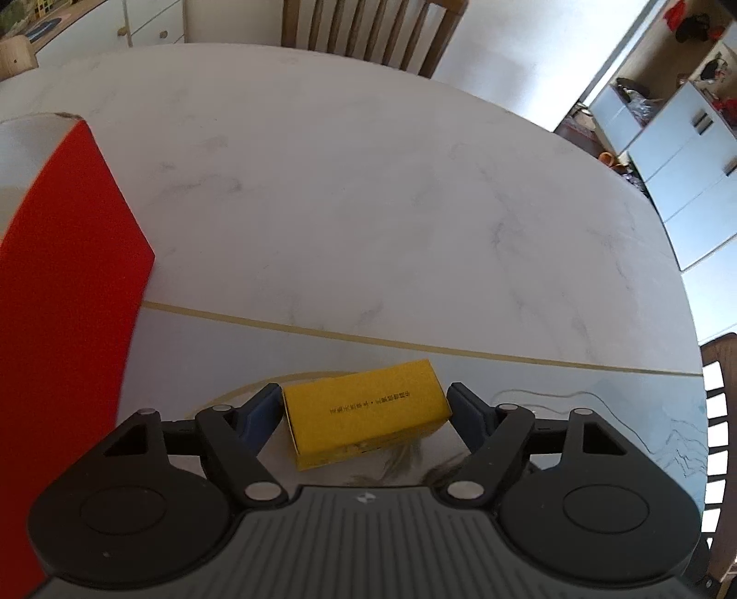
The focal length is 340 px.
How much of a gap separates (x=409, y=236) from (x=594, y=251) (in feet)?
0.644

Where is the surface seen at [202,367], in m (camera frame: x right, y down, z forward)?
(-0.085, 0.032, 0.165)

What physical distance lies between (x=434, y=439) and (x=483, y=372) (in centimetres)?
5.4

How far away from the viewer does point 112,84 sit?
0.228m

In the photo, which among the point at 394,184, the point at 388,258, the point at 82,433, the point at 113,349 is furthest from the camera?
the point at 394,184

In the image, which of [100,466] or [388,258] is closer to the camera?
[100,466]

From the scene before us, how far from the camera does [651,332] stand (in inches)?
10.19

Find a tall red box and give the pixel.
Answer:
[60,346]

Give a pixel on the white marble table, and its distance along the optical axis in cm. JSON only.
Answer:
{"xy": [369, 208], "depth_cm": 22.7}

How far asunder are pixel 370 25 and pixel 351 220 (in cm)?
87.2

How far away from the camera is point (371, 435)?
0.128 meters

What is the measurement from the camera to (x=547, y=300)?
0.235 metres

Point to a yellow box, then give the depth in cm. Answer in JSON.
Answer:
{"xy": [369, 410], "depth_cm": 13.4}

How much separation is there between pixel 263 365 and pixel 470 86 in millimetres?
1153

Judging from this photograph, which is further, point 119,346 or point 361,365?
point 361,365

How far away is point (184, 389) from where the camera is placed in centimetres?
15.8

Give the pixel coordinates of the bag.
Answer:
(57, 322)

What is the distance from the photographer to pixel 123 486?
0.050 meters

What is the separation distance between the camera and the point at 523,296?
0.754 ft

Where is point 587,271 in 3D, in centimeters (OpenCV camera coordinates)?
(19.9, -3.1, 26.0)

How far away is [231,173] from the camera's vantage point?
214 millimetres
